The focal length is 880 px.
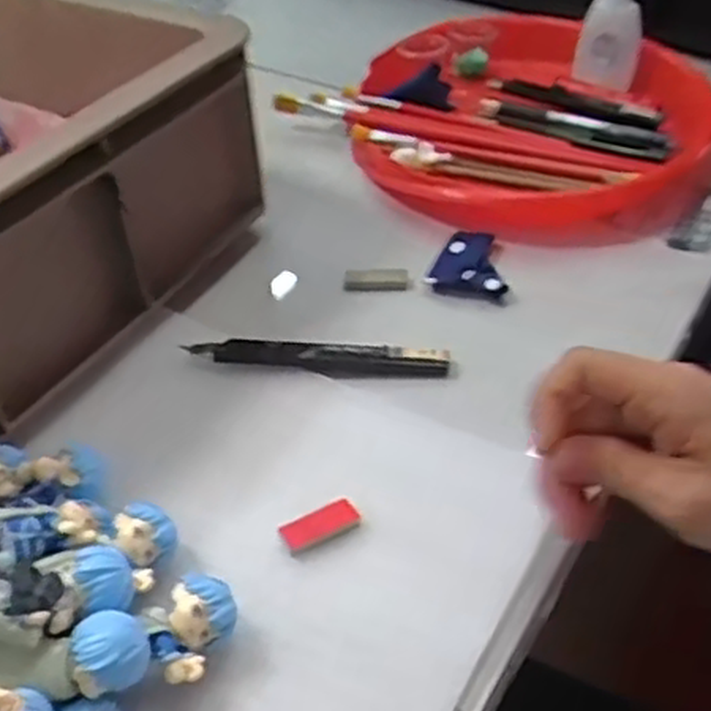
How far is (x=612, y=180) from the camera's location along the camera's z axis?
0.547 meters

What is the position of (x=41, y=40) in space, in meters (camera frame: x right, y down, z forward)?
(-0.185, -0.185, 0.521)

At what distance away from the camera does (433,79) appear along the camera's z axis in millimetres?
651

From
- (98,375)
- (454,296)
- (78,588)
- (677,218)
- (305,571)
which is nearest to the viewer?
(78,588)

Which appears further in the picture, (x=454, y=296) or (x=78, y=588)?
(x=454, y=296)

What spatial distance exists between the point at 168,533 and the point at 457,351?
0.642 ft

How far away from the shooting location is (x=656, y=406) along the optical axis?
316 millimetres

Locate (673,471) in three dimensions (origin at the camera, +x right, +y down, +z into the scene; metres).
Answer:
(0.114, 0.041, 0.315)

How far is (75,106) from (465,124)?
258 millimetres

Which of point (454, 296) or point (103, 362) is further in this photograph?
point (454, 296)

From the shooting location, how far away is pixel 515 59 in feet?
2.226

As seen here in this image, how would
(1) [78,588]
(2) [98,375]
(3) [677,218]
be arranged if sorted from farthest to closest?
(3) [677,218] → (2) [98,375] → (1) [78,588]

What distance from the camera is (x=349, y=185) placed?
58.6cm

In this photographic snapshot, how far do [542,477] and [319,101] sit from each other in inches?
14.89

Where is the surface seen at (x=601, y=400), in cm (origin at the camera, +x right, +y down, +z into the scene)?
(9.0, 1.6, 32.2)

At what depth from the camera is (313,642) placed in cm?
34.7

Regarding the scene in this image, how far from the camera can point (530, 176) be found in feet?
1.853

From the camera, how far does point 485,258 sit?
515 mm

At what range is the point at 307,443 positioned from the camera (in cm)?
41.8

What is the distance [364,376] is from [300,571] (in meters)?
0.122

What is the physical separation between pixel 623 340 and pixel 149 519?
0.948ft

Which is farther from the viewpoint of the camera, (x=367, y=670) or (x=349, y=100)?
(x=349, y=100)

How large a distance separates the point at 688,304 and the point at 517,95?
0.215 meters
